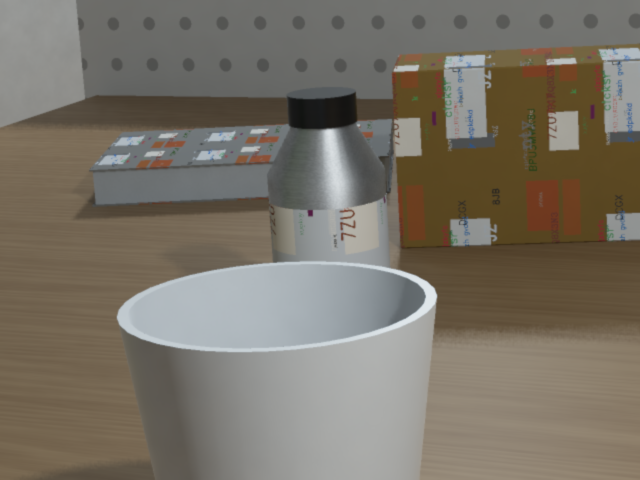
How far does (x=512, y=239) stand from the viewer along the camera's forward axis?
0.942m

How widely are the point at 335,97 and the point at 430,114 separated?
185 millimetres

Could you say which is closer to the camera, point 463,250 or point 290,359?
point 290,359

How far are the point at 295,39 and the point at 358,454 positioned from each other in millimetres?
988

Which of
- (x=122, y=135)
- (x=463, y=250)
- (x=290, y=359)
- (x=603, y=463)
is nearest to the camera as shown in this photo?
(x=290, y=359)

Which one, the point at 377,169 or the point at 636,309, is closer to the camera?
the point at 377,169

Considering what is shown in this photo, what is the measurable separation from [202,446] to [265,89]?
3.288ft

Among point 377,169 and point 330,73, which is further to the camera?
point 330,73

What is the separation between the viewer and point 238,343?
54.1cm

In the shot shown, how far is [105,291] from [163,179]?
200 millimetres

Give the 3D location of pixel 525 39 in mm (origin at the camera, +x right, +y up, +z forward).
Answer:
(157, 153, 1359)

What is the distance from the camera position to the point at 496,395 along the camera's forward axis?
71.2 centimetres

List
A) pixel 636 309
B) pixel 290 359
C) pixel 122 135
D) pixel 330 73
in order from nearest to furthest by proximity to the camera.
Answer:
pixel 290 359
pixel 636 309
pixel 122 135
pixel 330 73

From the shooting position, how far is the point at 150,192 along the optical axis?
43.03 inches

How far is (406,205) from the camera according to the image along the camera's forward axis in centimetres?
94.3

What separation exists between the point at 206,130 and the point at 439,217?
298mm

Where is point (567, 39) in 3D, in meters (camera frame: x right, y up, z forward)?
(0.187, 0.152, 1.345)

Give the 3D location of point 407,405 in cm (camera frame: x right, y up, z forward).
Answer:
(2.4, -4.5, 48.3)

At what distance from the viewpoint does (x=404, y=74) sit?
926mm

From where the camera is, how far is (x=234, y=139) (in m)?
1.160

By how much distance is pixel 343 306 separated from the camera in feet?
1.763

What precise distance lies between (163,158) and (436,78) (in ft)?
0.812

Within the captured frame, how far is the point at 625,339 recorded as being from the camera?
773 mm
